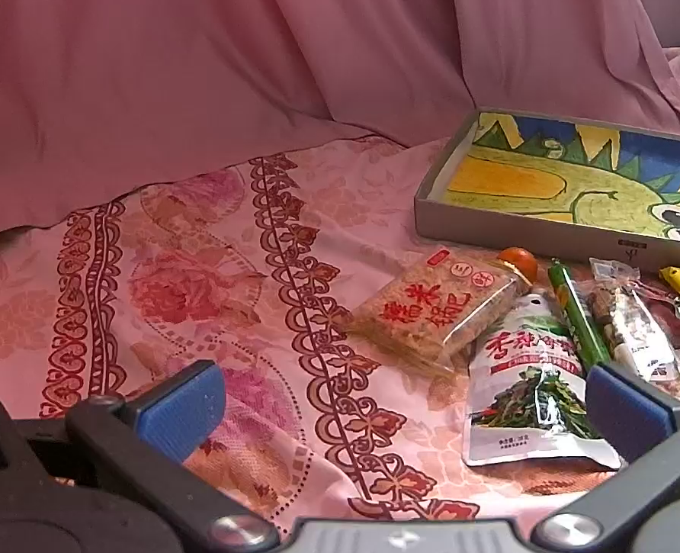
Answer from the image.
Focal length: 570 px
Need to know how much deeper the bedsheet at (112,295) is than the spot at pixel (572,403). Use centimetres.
10.4 centimeters
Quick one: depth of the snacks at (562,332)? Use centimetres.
35.2 centimeters
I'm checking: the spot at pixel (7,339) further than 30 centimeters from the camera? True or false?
true
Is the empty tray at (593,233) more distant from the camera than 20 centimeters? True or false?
true
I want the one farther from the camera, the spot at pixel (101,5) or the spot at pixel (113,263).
the spot at pixel (101,5)
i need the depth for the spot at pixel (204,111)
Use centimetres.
62.3 centimeters
